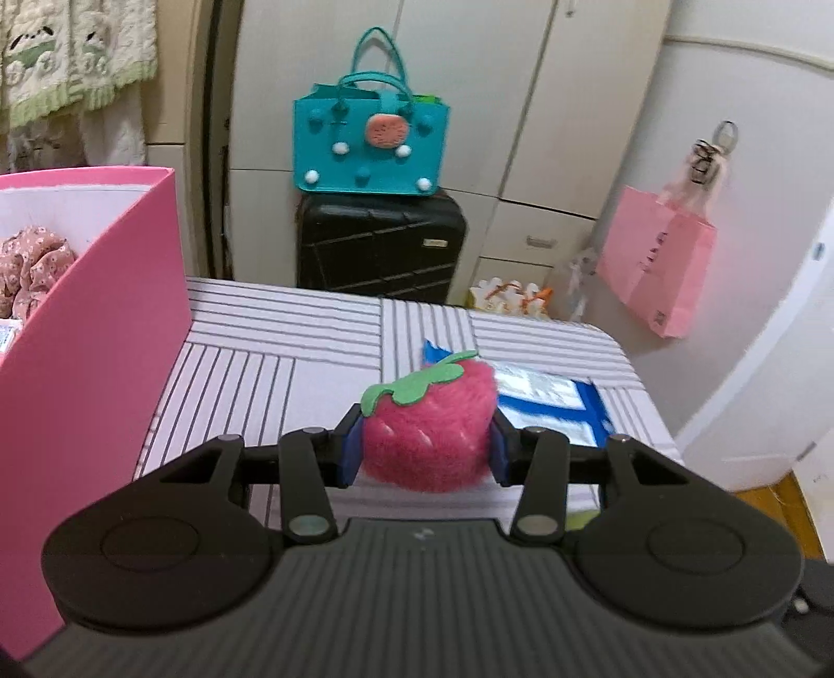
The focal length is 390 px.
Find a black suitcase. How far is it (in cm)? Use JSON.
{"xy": [381, 245], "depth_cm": 77.9}
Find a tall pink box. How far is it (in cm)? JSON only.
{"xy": [89, 334], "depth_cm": 11.0}
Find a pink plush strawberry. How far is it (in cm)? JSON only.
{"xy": [428, 423], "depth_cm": 13.5}
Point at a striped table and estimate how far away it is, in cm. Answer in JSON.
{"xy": [271, 376], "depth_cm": 22.3}
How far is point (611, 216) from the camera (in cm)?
101.9
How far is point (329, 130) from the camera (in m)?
0.655
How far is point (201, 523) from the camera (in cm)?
5.3
